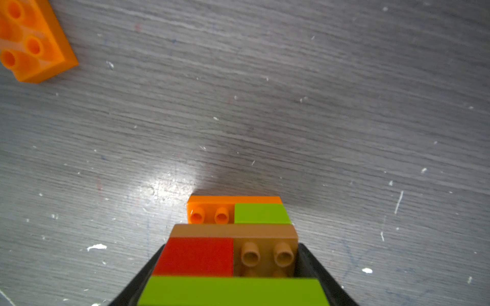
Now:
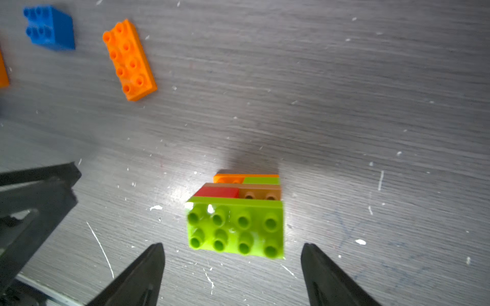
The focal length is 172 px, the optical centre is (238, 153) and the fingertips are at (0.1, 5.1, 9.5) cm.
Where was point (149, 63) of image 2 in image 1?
[57, 15]
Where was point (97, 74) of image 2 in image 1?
out of view
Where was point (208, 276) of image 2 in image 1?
out of view
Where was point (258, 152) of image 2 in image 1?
[249, 168]
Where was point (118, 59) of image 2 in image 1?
out of view
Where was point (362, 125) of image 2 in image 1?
[387, 135]
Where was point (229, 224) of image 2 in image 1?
out of view
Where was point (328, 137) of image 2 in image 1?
[343, 149]
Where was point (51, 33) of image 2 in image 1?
out of view
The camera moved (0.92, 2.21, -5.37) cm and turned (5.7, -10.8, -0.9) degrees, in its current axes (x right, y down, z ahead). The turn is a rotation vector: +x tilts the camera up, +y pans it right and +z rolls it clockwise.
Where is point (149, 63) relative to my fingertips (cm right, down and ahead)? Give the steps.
Match in image 1: (57, 15)
Lens distortion: small
Corrected for the turn = (57, 15) rotated by (-5.7, 10.8, 0.9) degrees = (124, 56)
Shift in x = 124 - 149 = -25 px
Pixels from centre = 124 - 238 = -114 px
Depth = (focal length · move right - pixels from centre · move ahead) / shift = (172 · 0.92 - (-114) · (-5.37)) / (-25) = (158.24 - 612.18) / (-25) = -453.94 / (-25) = 18.2 cm
Right of the camera ≈ -9.3 cm
Down from the camera ≈ -8.9 cm
From the fingertips = (right, down, depth) - fingertips = (-9.3, -8.9, 18.2) - (0.1, 5.1, 9.5) = (-9.4, -14.0, 8.7) cm
Is that point where the fingertips would close? no
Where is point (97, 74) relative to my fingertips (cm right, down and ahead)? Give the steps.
Match in image 1: out of view, so can't triangulate
Depth ≈ 19.1 cm
Right of the camera ≈ -15.6 cm
Down from the camera ≈ -8.3 cm
From the fingertips = (right, down, depth) - fingertips = (-15.6, -8.3, 19.1) - (0.1, 5.1, 9.5) = (-15.7, -13.4, 9.6) cm
Is that point where the fingertips would close? no
